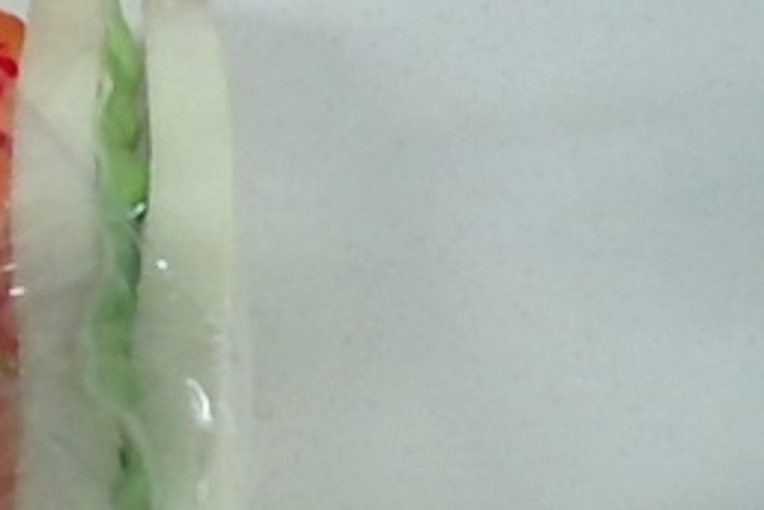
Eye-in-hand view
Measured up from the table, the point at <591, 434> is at 0.0cm.
